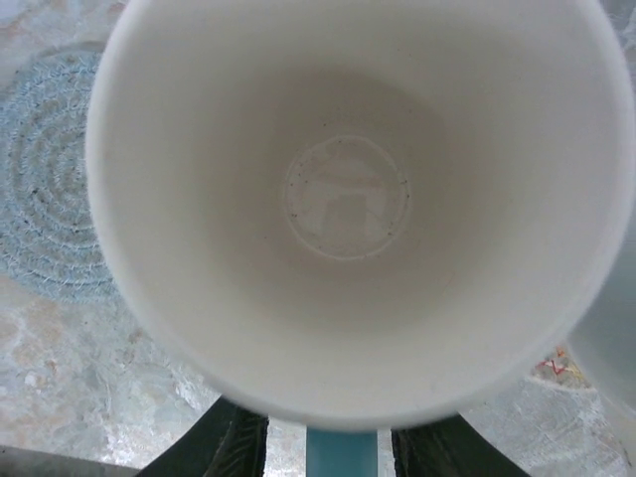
Depth check: which is nearer the camera, point column 427, row 443 or point column 27, row 104? point column 427, row 443
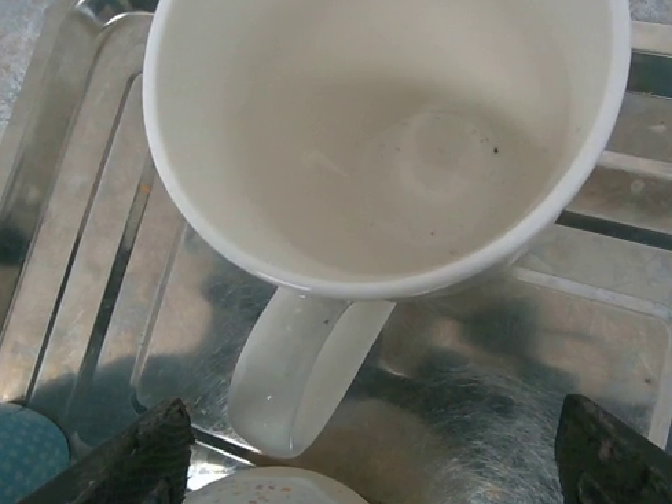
Depth check: which is nearer the camera, point column 609, row 241 or point column 367, row 62? point column 367, row 62
